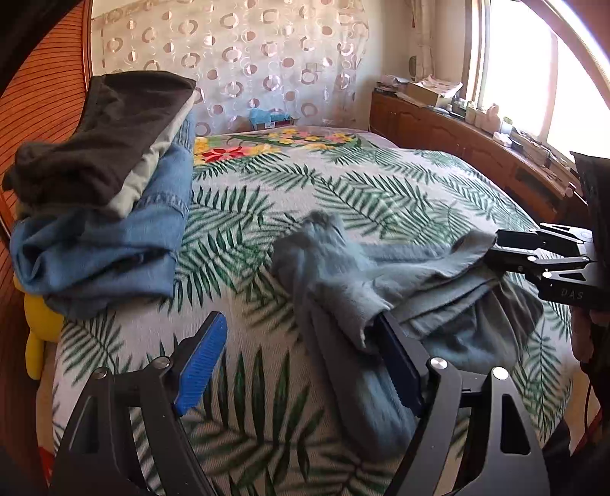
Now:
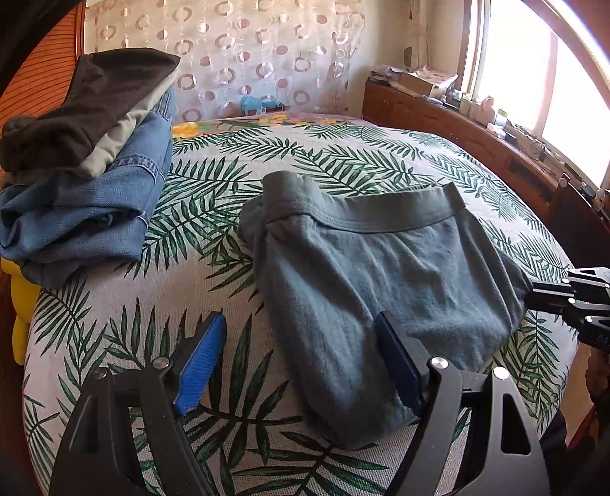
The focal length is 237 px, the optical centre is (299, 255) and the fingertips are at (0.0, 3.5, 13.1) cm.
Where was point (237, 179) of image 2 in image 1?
[261, 211]
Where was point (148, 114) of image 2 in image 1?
[171, 145]
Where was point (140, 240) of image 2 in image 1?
[171, 276]
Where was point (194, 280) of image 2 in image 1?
[231, 318]
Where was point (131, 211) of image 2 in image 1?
[161, 250]
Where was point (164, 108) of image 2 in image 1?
[185, 137]
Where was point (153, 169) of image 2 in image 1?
[181, 207]
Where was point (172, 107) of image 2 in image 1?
[192, 134]
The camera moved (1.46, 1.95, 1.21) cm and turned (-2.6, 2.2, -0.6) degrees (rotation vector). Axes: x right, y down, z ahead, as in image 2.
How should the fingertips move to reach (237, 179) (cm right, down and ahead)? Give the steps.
Same point in image 1: (261, 211)
Lens distortion: too large to triangulate
Depth by eye ≈ 22.1 cm
Right of the camera ≈ -6.2 cm
Down from the camera ≈ -7.6 cm
From the fingertips = (right, down, depth) - fingertips = (-6.2, -7.6, 22.1) - (0.0, 3.5, 13.1) = (-6.2, -11.1, 9.0) cm
Would closing now pinch that exact spot? no
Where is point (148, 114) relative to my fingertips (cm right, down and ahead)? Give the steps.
Same point in image 1: (171, 145)
Lens distortion: too large to triangulate
Depth by eye ≈ 15.4 cm
Right of the camera ≈ -13.8 cm
Down from the camera ≈ -13.0 cm
From the fingertips = (right, down, depth) - fingertips = (-13.8, -13.0, 15.4) - (0.0, 3.5, 13.1) = (-13.8, -16.5, 2.3) cm
Would closing now pinch that exact spot? no
